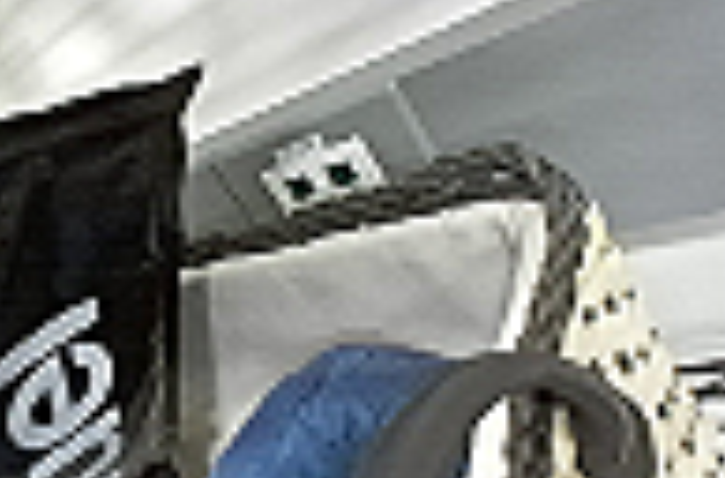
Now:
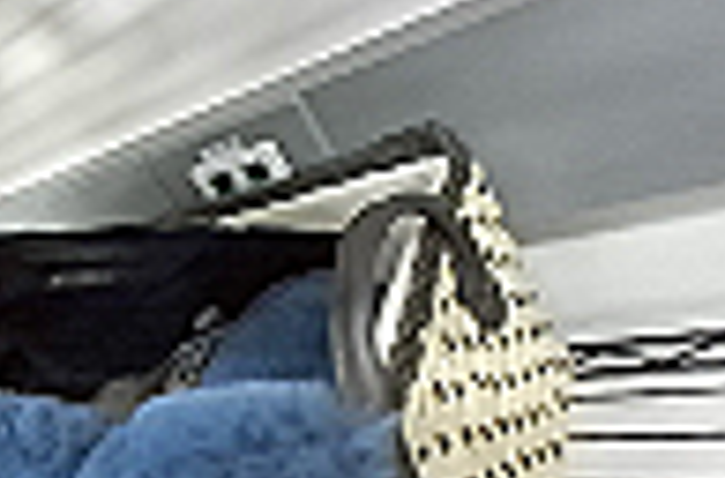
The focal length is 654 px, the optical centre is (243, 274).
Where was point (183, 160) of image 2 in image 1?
[257, 161]
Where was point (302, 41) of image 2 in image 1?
[394, 19]
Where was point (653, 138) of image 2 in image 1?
out of view
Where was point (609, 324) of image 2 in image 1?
out of view
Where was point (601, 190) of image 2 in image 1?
out of view
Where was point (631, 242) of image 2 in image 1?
out of view
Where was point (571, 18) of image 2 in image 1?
out of view
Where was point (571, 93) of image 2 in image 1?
out of view
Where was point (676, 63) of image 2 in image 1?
out of view
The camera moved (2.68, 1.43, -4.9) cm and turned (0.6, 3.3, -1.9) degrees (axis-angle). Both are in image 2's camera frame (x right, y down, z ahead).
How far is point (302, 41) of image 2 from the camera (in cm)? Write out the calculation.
Same point in image 1: (394, 19)
Lens distortion: small
Corrected for the turn = (394, 19) rotated by (-0.6, -3.3, 1.9) degrees = (362, 34)
Parallax in x = 362 - 302 = 60 px
Pixels from centre = 362 - 243 = 119 px
Depth = (focal length * move right - pixels from centre * move ahead) / parallax = (654 * 2.68 - 119 * (-4.9)) / 60 = (1752.72 - (-583.1)) / 60 = 2335.82 / 60 = 38.9 cm
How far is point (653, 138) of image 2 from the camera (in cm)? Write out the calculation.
Same point in image 1: out of view, so can't triangulate
Depth by eye ~ 30.5 cm
